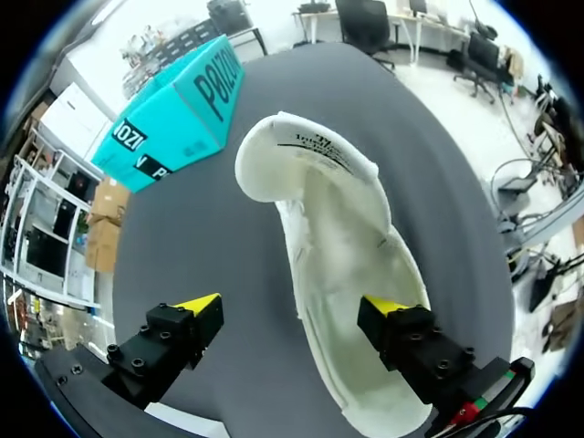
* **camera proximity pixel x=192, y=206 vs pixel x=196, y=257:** Pixel x=196, y=257.
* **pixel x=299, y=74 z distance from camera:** 37 centimeters.
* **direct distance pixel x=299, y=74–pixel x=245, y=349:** 54 centimeters.
